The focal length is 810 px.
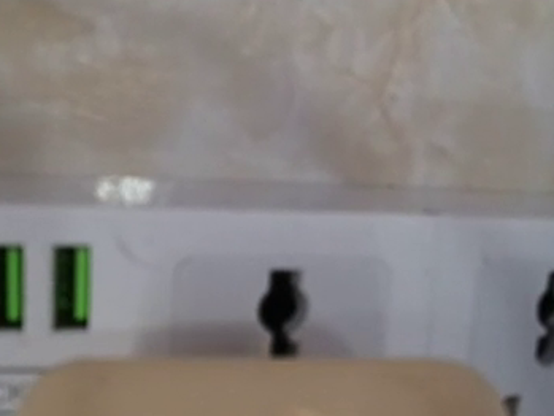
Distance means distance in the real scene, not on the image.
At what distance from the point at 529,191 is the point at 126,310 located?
0.092m

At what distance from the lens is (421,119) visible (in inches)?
6.15

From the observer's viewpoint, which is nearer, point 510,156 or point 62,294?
point 62,294

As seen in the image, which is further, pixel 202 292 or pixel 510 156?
pixel 510 156

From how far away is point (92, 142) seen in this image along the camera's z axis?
0.457 ft

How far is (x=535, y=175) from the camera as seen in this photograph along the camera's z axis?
166mm

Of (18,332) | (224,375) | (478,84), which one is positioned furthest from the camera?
(478,84)

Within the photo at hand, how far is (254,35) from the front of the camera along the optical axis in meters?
0.145

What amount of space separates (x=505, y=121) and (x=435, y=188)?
0.068 ft

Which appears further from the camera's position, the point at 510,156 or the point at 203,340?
the point at 510,156

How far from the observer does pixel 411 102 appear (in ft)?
0.509

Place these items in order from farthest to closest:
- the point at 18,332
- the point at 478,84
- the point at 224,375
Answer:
1. the point at 478,84
2. the point at 18,332
3. the point at 224,375

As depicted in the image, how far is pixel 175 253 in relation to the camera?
11.6cm

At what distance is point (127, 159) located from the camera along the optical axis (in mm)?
142

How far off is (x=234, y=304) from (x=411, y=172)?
0.055 meters

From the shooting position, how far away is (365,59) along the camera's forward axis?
15.1 cm

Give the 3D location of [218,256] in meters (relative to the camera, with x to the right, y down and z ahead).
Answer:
(-0.009, 0.007, 0.117)

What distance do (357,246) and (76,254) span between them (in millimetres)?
42

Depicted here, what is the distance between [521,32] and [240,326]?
3.39 inches

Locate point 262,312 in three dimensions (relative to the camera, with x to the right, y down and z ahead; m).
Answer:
(-0.002, 0.016, 0.123)

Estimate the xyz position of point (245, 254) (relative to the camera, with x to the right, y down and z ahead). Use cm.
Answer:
(-0.5, 0.7, 11.9)

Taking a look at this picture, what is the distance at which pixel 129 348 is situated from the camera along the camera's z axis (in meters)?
0.116
